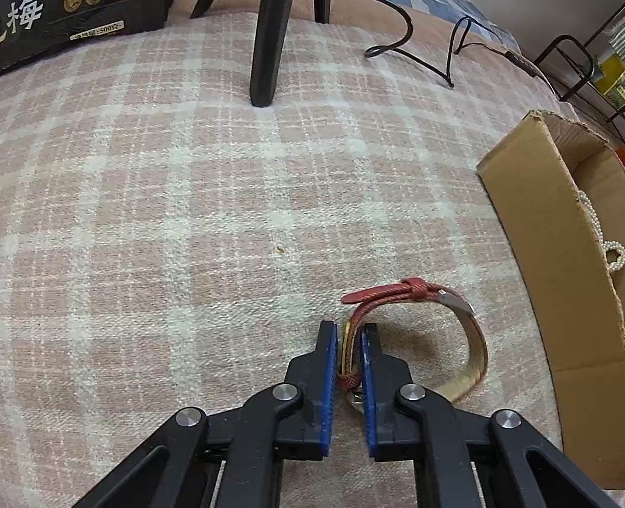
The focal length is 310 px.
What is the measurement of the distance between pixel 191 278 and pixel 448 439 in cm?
10.7

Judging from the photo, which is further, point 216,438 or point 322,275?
point 322,275

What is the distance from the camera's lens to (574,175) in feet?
0.727

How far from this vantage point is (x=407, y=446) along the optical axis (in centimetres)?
6.4

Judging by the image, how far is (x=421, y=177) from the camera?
172 mm

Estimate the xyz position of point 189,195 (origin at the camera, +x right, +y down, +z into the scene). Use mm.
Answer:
(-57, -27, 134)

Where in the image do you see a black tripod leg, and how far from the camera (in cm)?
(272,25), 14.4 cm

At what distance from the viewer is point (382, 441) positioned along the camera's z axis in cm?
6.6

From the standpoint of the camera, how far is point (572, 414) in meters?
0.120

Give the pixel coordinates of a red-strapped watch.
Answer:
(451, 323)

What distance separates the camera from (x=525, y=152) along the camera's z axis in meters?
0.142

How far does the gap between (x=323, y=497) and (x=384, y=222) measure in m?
0.131

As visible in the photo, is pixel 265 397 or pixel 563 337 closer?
pixel 265 397

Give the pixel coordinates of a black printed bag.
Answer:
(57, 0)

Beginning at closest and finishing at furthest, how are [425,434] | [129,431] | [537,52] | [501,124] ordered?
1. [425,434]
2. [129,431]
3. [501,124]
4. [537,52]

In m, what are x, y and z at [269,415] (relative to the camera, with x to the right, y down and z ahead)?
(-0.012, 0.041, 0.071)

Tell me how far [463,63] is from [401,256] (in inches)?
10.32

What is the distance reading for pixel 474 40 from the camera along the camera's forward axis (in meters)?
0.308

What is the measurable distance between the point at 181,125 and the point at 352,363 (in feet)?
0.472

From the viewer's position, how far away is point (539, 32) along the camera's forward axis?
116.8 cm

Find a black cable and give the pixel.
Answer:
[410,24]
